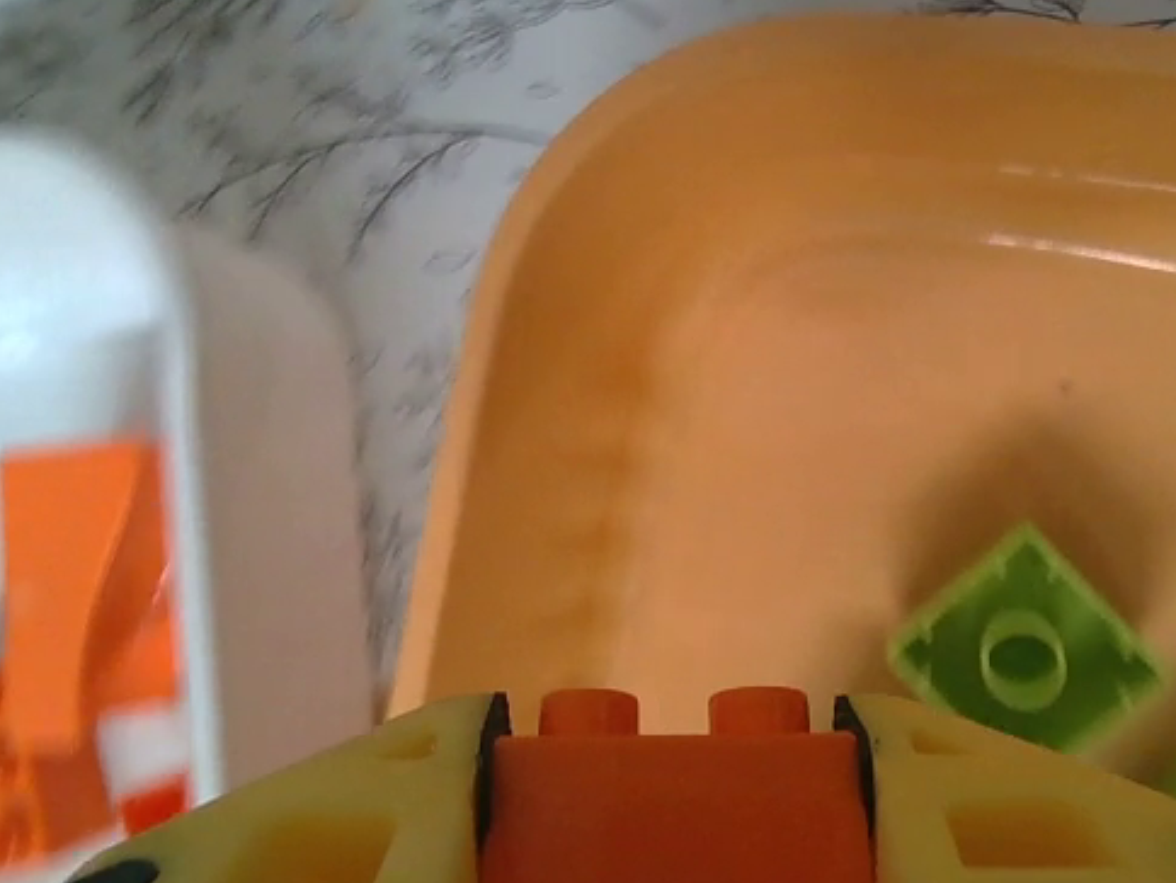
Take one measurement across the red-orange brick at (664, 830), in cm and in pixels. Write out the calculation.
Real span ~ 2.7 cm
Edges: (491, 830), (866, 830)
Apparent span = 866 - 491 = 375 px
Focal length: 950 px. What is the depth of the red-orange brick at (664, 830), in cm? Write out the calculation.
Distance from the camera = focal length * real span / apparent span = 950 * 2.7 / 375 = 6.8 cm
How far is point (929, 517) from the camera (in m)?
0.18
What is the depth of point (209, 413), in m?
0.16
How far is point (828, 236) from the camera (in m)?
0.18
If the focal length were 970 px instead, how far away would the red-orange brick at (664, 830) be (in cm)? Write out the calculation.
Distance from the camera = focal length * real span / apparent span = 970 * 2.7 / 375 = 7.0 cm
